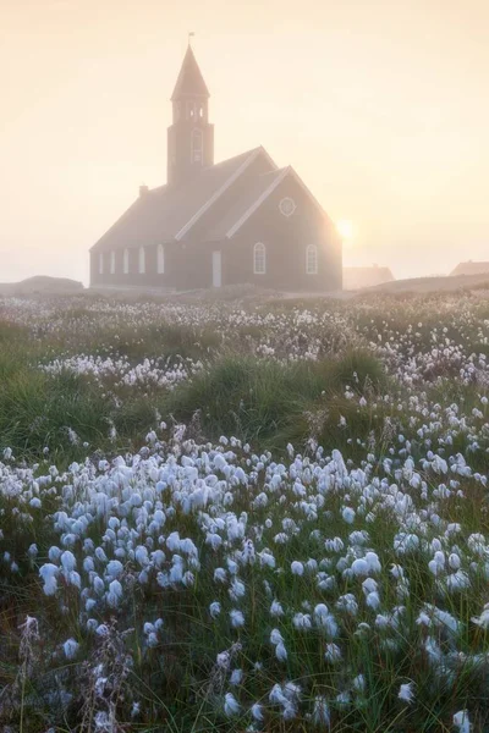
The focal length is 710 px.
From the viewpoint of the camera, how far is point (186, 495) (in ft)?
16.6

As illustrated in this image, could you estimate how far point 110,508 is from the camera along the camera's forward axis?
507 cm

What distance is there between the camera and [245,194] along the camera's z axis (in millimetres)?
49281

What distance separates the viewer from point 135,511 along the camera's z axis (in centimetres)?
493

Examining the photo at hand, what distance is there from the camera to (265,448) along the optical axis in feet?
24.3

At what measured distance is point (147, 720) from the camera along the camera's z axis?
122 inches

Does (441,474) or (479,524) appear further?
(441,474)

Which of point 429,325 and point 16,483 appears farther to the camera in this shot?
point 429,325

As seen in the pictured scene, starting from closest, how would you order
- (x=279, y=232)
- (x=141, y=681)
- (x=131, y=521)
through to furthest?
(x=141, y=681) < (x=131, y=521) < (x=279, y=232)

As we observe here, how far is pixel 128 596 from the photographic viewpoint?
3.99 m

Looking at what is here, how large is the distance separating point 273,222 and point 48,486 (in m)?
42.6

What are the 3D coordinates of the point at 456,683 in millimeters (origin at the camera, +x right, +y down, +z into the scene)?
(875, 1308, 2918)

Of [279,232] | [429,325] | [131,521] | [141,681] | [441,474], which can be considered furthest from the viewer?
[279,232]

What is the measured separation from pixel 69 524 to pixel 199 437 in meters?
3.14

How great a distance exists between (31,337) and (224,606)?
1252cm

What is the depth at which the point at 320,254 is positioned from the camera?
162 ft

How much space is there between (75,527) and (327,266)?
46071 mm

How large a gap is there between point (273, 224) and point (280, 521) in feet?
144

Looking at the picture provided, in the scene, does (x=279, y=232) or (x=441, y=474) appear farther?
(x=279, y=232)

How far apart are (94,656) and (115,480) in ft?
7.63

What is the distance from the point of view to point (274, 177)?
1873 inches

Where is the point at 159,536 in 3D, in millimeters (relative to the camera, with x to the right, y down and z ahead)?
(-528, 1060, 4398)

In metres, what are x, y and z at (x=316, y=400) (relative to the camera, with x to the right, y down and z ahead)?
(0.88, 0.41, 8.68)
